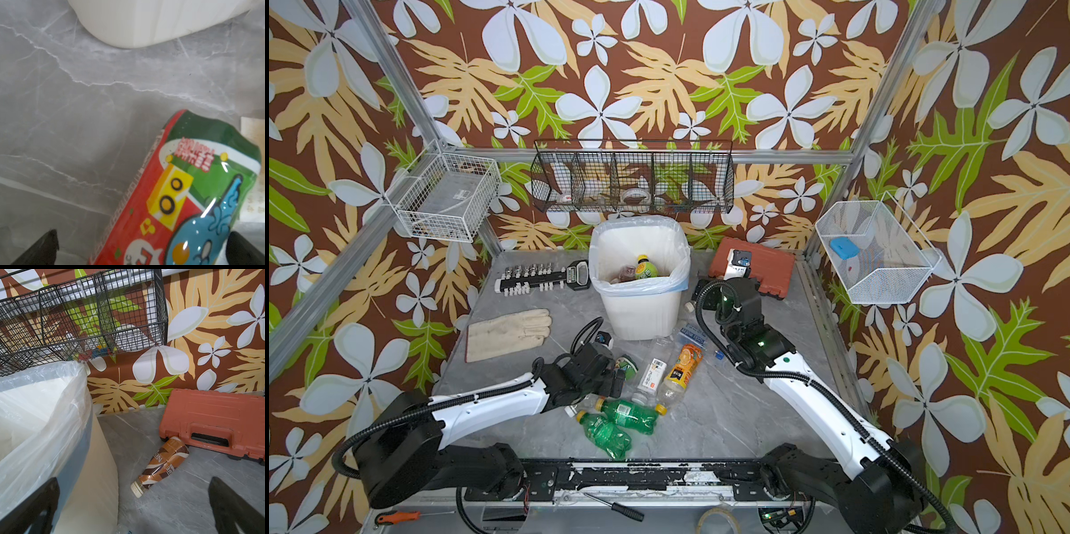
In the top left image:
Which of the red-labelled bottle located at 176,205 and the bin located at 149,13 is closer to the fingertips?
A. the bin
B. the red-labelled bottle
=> B
